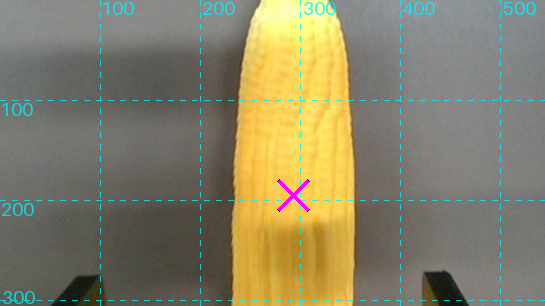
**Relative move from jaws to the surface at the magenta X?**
right 0.3 inches; up 0.6 inches; forward 1.4 inches

